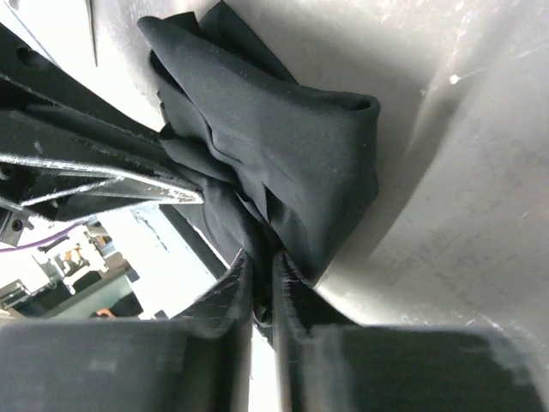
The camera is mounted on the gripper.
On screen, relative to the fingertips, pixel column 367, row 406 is lower.
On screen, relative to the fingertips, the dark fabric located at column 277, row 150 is higher.
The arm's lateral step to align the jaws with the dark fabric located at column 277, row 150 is 0.4 cm right.
